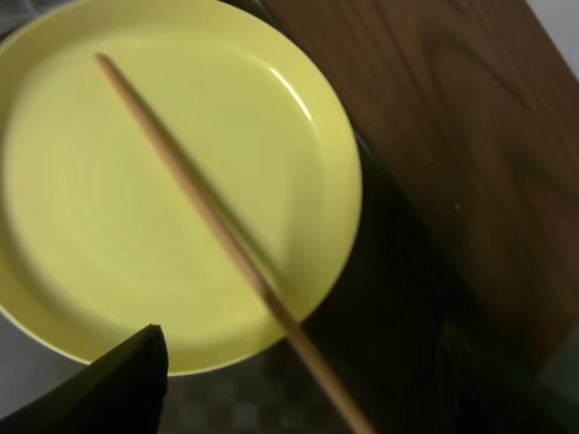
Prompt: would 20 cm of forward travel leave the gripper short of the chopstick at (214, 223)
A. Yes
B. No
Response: B. No

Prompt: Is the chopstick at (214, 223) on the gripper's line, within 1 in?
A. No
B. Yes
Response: A. No

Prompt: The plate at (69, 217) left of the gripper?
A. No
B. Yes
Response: B. Yes

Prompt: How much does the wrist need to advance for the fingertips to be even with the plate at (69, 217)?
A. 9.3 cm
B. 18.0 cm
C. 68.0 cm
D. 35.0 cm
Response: A. 9.3 cm

